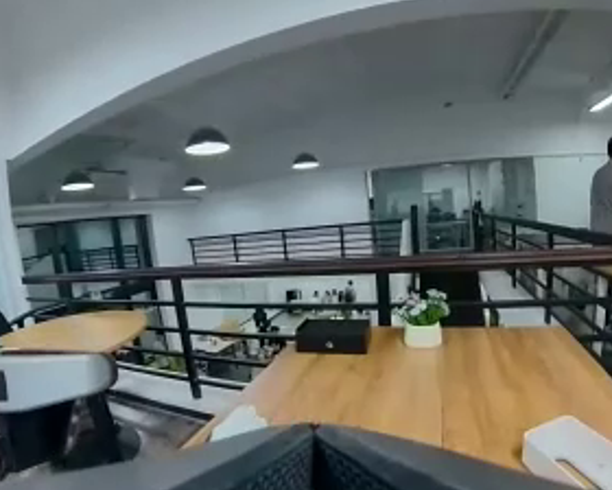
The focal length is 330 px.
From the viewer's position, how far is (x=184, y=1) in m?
1.717

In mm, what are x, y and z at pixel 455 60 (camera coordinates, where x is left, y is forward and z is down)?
(-2372, 4692, -3001)

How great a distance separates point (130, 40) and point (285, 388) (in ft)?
7.677

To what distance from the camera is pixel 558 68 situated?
14.375ft

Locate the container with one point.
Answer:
(589, 460)

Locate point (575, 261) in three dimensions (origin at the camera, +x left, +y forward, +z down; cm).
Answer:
(-115.2, 117.1, 5.6)

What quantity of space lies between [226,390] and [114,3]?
2.880 m

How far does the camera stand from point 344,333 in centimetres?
107.4

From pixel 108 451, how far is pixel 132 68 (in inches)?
91.38

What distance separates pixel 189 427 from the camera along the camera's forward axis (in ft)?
6.198

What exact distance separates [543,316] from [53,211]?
7.713 meters

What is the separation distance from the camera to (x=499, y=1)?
1.209 meters

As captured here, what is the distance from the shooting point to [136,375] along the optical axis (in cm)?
242.8

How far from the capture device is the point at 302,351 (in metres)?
1.117

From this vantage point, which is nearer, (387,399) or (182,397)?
(387,399)

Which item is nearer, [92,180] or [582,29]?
[582,29]

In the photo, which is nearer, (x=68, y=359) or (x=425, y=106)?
(x=68, y=359)

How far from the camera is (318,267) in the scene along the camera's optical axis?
162.8 centimetres
